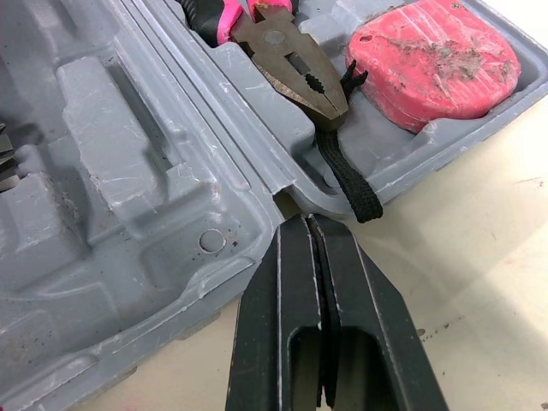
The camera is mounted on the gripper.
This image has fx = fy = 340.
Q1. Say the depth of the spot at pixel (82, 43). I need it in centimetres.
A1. About 13.4 centimeters

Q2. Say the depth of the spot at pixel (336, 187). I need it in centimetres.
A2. About 10.6 centimeters

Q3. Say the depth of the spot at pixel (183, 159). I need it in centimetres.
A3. About 10.8 centimeters

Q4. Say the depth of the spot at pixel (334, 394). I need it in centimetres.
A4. About 6.2 centimeters

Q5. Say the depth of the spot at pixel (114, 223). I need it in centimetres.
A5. About 10.3 centimeters

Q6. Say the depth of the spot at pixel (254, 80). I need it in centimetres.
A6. About 11.8 centimeters

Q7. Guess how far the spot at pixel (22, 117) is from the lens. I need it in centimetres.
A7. About 12.2 centimeters

